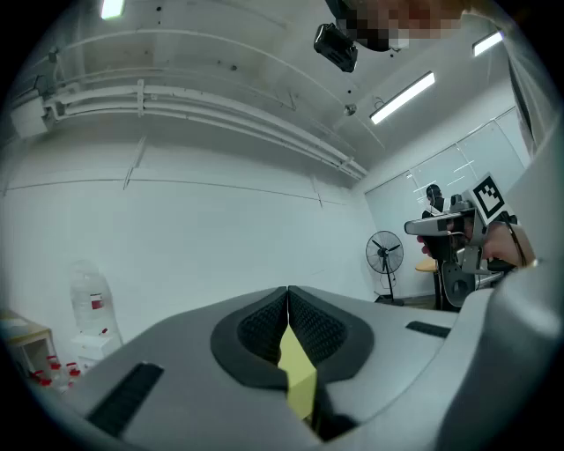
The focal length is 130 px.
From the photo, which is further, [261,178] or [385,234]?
[385,234]

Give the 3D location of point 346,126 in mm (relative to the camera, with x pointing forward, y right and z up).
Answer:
(2364, 1381, 2133)

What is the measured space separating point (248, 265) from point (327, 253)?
3.759 feet

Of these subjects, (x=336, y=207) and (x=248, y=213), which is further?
(x=336, y=207)

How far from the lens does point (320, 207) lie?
2.10 m

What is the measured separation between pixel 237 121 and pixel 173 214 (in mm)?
1126

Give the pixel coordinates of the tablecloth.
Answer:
(299,374)

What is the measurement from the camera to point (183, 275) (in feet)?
2.81

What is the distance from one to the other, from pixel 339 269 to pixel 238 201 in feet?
5.54

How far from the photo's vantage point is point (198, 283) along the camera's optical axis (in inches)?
35.34

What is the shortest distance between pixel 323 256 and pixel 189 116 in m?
2.27

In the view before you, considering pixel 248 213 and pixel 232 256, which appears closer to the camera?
pixel 232 256

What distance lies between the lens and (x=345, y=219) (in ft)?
8.07

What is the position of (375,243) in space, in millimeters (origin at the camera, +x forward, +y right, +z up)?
(2140, 1692, -368)

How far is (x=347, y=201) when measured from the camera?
9.156ft

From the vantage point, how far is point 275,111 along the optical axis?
1.77 meters

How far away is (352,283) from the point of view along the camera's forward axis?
1.92 metres

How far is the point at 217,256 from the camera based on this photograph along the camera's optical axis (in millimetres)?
1054
